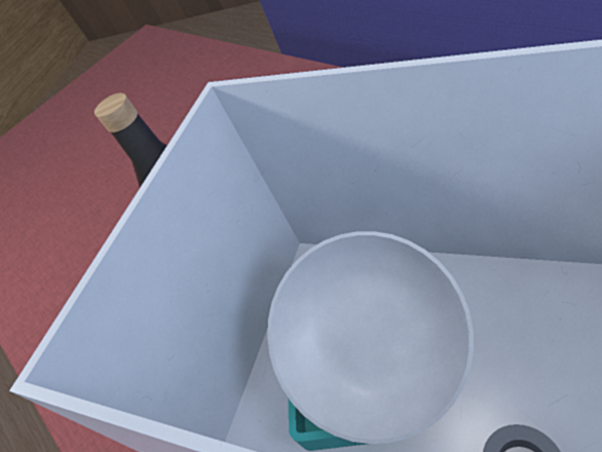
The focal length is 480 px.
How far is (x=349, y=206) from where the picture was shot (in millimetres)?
459

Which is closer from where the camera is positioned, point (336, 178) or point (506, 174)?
point (506, 174)

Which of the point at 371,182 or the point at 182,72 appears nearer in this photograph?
the point at 371,182

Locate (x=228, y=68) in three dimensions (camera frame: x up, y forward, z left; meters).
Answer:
(0.285, 0.864, 0.131)

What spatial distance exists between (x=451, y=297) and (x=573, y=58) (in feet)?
0.574

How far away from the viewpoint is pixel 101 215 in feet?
2.338

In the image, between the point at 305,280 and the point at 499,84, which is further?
the point at 305,280

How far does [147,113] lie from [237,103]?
1.732 ft

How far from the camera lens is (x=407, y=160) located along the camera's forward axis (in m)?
0.386

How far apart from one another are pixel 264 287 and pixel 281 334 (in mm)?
93

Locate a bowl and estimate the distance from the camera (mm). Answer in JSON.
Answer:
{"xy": [370, 337], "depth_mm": 391}

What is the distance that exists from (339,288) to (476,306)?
0.419 feet

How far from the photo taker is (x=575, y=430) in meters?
0.345

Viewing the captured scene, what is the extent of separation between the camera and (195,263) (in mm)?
380

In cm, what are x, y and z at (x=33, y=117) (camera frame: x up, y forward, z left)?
(23.0, 101.7, 56.8)

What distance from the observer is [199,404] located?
0.393 meters

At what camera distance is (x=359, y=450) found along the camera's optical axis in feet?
1.265

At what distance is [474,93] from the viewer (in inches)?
12.48
